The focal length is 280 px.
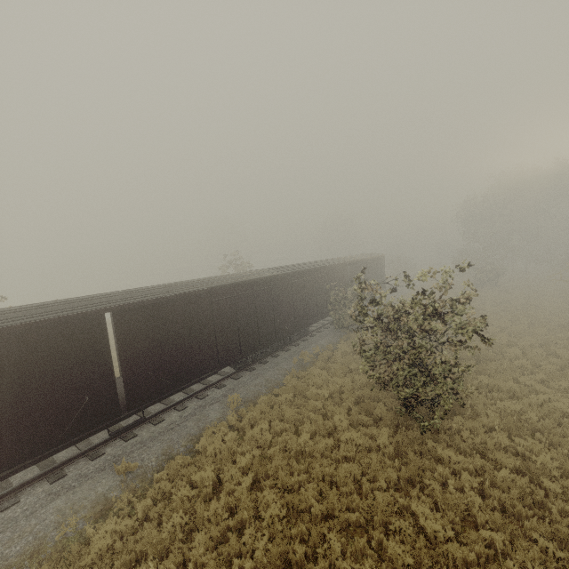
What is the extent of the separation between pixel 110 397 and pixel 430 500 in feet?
30.8

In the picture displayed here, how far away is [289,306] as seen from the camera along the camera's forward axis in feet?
54.0

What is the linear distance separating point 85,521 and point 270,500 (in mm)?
4748

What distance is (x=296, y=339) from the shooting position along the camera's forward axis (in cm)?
1811

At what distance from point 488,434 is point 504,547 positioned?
4088 millimetres

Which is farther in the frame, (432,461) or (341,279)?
(341,279)

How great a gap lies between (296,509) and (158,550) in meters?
3.26

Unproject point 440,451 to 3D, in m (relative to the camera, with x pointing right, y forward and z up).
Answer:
(4.48, 8.17, -4.79)

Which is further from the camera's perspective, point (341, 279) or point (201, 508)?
point (341, 279)

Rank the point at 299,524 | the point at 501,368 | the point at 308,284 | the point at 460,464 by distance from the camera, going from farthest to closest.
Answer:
1. the point at 308,284
2. the point at 501,368
3. the point at 460,464
4. the point at 299,524

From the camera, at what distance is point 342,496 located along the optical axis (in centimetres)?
739

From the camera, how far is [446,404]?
8.70 meters

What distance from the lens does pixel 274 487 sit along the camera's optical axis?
8109 mm

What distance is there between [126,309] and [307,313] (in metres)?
11.0

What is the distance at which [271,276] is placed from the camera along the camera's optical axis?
49.5ft

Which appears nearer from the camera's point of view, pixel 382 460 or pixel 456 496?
pixel 456 496

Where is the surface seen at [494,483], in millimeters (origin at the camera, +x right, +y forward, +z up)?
(5439, 7359, -5140)

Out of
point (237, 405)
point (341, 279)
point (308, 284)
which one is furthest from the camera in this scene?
point (341, 279)

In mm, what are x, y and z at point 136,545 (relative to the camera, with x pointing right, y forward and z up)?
(-3262, 6270, -5750)

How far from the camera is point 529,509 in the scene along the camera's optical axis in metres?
6.86
